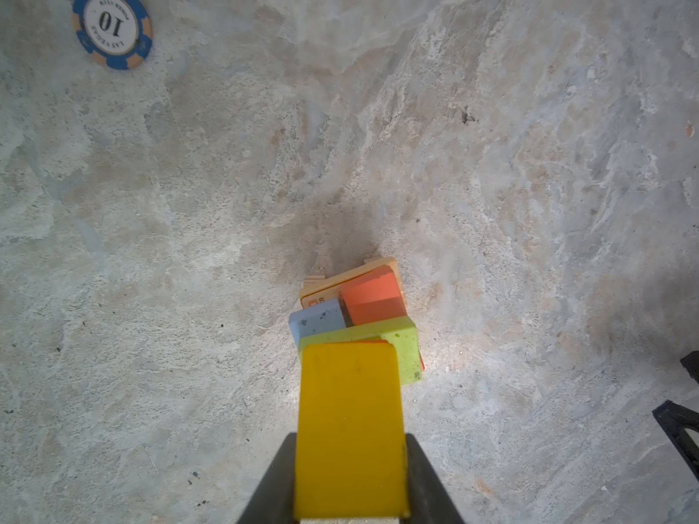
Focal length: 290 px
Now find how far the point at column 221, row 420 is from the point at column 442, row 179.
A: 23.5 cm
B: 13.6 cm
A
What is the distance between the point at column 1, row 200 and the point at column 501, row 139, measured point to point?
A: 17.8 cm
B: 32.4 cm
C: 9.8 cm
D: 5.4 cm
B
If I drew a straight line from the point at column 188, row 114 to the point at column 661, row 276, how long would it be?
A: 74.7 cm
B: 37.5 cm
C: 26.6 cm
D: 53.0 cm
B
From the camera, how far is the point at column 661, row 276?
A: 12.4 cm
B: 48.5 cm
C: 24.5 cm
C
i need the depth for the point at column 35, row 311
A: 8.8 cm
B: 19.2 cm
B
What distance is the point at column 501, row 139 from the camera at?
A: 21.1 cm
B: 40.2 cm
A
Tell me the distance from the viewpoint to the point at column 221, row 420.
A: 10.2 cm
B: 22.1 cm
B
